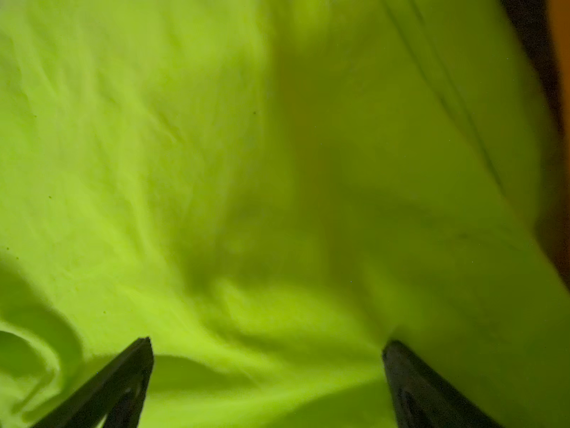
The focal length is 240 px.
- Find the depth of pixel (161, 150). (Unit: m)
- Estimated at 0.11 m.
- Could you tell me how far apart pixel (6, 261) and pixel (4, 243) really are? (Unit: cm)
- roughly 1 cm
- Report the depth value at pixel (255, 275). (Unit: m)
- Roughly 0.11 m.
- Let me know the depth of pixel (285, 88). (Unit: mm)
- 96 mm or so.
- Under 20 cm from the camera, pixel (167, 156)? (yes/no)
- Yes
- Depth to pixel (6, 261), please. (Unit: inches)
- Pixel (6, 261) sits about 5 in away.
